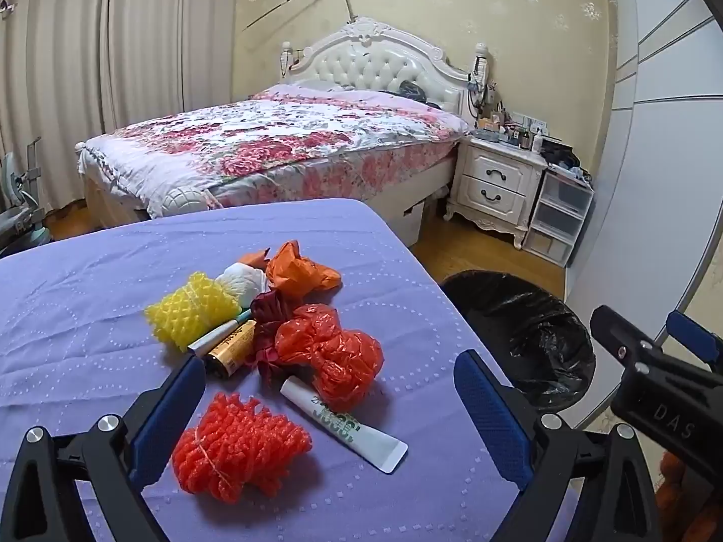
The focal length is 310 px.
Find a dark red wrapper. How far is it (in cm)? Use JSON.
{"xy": [267, 315], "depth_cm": 22.6}
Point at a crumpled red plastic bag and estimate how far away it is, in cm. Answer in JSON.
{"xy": [328, 350], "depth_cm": 19.2}
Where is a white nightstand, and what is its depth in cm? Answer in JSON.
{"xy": [496, 185], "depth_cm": 153.8}
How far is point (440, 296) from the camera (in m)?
0.30
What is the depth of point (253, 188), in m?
0.66
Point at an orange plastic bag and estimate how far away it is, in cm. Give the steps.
Location: (300, 270)
Edges: (285, 298), (313, 261)
Span in pixels = sqrt((313 - 285)^2 + (298 - 261)^2) = 46 px
True span ≈ 4.0 cm
Distance from the camera = focal length * true span / span in pixels = 310 * 4.0 / 46 = 27.0 cm
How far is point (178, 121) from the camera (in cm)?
130.5
